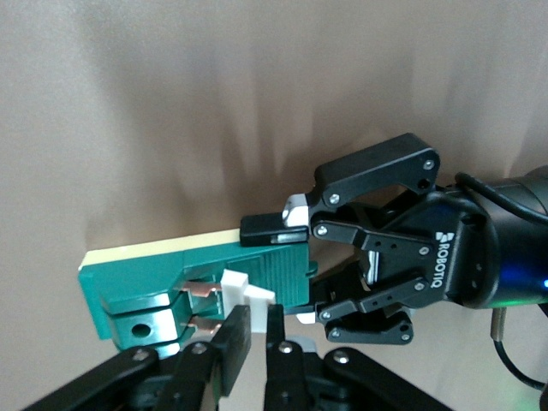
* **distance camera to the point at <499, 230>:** 6 inches
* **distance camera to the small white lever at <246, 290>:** 6 inches
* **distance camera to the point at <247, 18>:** 6 inches
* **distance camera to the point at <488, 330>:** 12 inches
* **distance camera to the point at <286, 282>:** 7 inches
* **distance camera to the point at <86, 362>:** 8 inches
